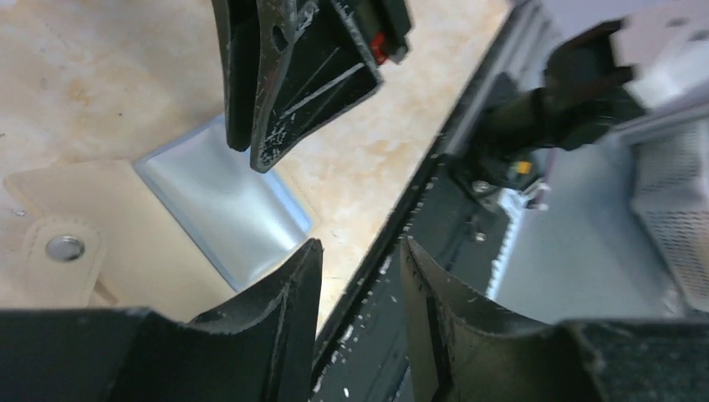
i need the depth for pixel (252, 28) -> I'd estimate 0.160 m.
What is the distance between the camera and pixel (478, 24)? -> The camera is 0.449 m from pixel (478, 24).
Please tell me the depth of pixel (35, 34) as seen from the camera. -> Its depth is about 0.194 m.
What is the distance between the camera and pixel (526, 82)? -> 0.482 m from the camera.
